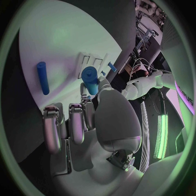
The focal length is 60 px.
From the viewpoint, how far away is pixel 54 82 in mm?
97

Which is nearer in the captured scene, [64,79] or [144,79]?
[64,79]

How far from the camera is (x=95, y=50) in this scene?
0.424 feet

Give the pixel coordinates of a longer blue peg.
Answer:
[42, 77]

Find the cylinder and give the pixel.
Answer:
[89,79]

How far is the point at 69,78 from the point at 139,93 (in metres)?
0.413

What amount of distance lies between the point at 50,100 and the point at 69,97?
2.90 inches

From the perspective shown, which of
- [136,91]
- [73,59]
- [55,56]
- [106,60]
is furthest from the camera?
[136,91]

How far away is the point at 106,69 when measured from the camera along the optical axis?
27.2cm

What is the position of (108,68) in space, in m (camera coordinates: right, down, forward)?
(0.066, -0.130, 0.283)

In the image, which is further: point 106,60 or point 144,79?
point 144,79

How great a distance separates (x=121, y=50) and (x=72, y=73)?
0.949 feet

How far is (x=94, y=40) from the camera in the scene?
10.3 cm

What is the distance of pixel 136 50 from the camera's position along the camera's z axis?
0.495 m

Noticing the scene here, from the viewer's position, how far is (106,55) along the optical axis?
0.181 metres

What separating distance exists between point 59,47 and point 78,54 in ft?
0.151

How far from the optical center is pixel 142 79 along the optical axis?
1.007 feet

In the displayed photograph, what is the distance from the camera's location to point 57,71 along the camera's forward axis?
3.46 inches

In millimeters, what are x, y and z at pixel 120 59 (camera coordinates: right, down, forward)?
(191, -243, 371)
